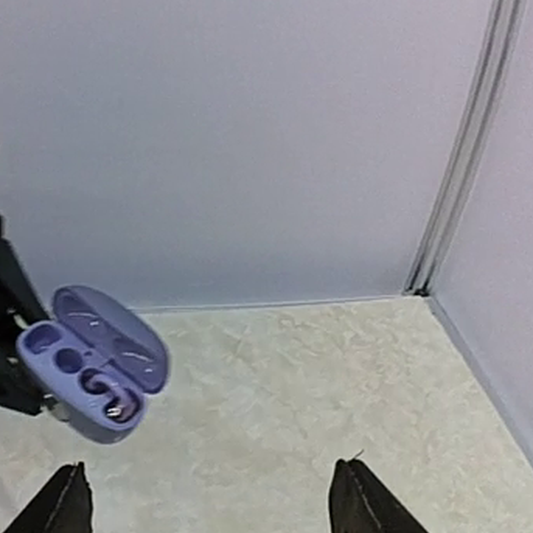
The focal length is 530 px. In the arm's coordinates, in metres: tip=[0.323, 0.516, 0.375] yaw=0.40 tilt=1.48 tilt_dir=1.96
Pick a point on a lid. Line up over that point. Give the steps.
Lid: at (106, 327)
Spot straight below the gripper: below the picture
Gap right in the picture ≈ -0.035 m
Gap up in the picture ≈ 0.106 m
Picture right, in the arm's axes = (cos(yaw), sin(yaw)) = (cos(0.40), sin(0.40)) = (0.921, 0.389)
Picture up, in the arm's axes = (-sin(yaw), cos(yaw)) = (-0.389, 0.921)
Move = gap right · picture right + gap up · picture up = -0.035 · (0.921, 0.389) + 0.106 · (-0.389, 0.921) = (-0.073, 0.084) m
New position = tip + move = (0.323, 0.516) + (-0.073, 0.084) = (0.250, 0.600) m
Distance to move = √((-0.073)² + 0.084²) = 0.111 m
Lined up to begin with (within 0.02 m)? 0.111 ≥ 0.02, so no
